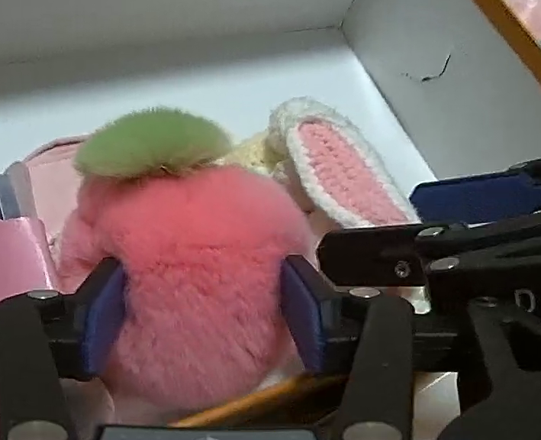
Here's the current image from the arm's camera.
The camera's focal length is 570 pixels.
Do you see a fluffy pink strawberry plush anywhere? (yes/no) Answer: yes
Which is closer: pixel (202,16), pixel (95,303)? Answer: pixel (95,303)
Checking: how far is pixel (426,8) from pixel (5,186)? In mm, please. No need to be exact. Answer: approx. 261 mm
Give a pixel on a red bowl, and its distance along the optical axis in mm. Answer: I don't see a red bowl.
